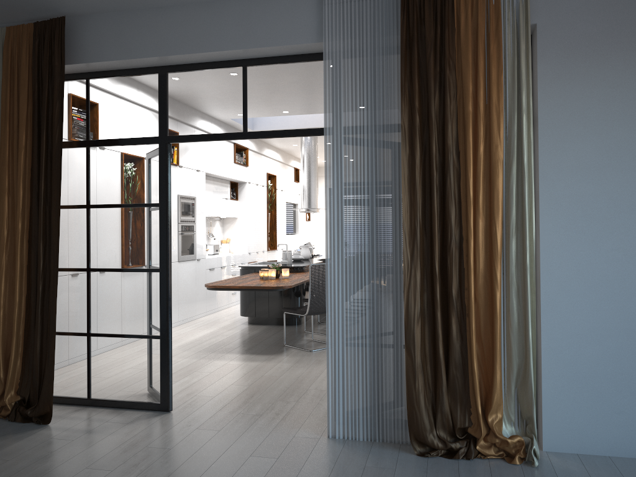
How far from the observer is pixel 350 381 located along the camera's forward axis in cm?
370

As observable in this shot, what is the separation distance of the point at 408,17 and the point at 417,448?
2743 mm

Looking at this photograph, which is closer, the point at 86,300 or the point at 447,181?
the point at 447,181

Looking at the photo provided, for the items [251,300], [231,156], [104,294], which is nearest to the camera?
[104,294]

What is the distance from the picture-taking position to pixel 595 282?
3.40 metres

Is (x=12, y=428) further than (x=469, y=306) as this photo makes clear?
Yes

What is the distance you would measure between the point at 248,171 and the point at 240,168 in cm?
46

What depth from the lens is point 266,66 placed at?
13.6 ft

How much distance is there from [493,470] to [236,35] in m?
3.30

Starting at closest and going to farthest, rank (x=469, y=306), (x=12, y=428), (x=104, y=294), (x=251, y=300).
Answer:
(x=469, y=306)
(x=12, y=428)
(x=104, y=294)
(x=251, y=300)

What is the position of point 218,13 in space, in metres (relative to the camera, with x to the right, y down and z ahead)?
(-0.72, -1.52, 3.99)

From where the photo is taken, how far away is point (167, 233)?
428 centimetres

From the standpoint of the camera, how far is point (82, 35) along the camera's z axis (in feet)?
13.9

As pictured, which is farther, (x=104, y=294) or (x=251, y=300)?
(x=251, y=300)

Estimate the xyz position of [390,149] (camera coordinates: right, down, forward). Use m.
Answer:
(0.48, -0.49, 3.65)

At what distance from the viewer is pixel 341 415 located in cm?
370

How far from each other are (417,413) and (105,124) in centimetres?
323

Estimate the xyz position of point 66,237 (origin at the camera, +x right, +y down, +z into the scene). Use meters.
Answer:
(-2.06, 0.11, 4.51)

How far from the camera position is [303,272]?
7.92 m

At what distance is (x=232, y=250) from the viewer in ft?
36.8

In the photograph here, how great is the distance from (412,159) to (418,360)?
1.26 m

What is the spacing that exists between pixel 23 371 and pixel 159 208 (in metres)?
1.61

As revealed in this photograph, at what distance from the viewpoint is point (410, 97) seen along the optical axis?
11.6 feet
